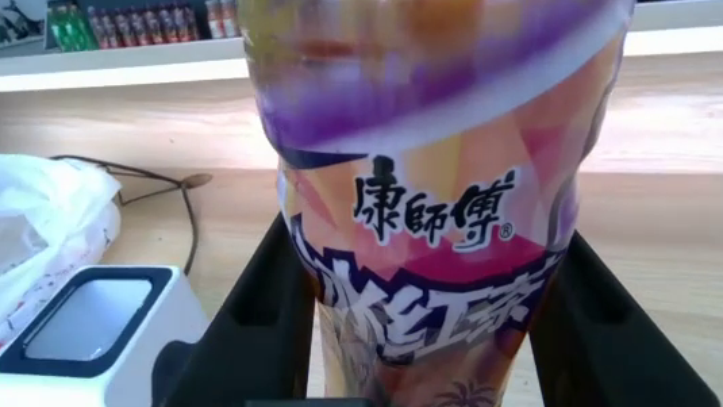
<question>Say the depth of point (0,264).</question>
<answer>It's 19.4 in away.</answer>
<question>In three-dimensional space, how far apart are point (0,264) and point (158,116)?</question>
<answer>9.3 in or so.</answer>
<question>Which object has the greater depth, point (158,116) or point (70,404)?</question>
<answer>The farther one is point (158,116).</answer>
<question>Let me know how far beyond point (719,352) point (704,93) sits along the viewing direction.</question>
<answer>Roughly 5.3 in.</answer>
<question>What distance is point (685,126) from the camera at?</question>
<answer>Estimated at 17.9 in.</answer>
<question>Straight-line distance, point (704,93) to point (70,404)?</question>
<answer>23.5 in</answer>
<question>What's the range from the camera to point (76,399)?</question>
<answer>10.4 in from the camera.</answer>
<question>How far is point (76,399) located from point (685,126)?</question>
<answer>About 23.0 in apart.</answer>
